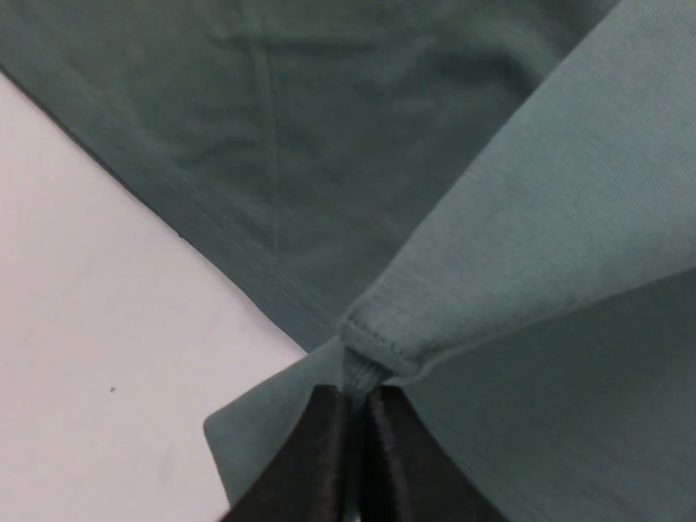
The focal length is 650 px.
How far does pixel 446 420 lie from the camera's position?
0.300 m

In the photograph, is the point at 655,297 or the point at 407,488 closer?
the point at 407,488

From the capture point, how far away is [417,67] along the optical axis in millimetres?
293

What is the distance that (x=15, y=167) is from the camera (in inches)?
13.16

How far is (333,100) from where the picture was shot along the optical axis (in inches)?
11.88

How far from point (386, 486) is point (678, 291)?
0.238 meters

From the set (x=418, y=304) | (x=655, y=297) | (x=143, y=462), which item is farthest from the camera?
(x=143, y=462)

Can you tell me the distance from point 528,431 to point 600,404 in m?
0.033

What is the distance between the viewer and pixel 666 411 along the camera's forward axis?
0.286 m

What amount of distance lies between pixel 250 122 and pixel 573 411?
0.650 feet

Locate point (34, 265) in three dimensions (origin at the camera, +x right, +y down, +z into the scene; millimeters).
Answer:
(-163, 2, 340)

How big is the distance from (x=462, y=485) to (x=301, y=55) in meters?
0.253

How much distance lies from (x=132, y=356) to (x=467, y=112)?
20.6 cm

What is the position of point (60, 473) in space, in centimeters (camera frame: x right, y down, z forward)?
(-15.5, 11.5, 35.3)

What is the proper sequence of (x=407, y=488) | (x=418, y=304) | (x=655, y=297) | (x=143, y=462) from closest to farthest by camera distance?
(x=407, y=488), (x=418, y=304), (x=655, y=297), (x=143, y=462)

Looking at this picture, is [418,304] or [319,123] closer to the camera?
[418,304]

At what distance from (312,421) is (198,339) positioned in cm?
24.2

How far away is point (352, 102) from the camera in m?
0.300

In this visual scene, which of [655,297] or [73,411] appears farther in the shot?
[73,411]

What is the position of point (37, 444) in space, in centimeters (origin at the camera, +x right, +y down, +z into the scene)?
(-16.8, 10.0, 35.3)

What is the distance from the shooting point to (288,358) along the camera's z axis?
32.3cm

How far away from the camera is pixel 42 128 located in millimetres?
329

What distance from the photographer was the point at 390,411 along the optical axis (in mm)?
102
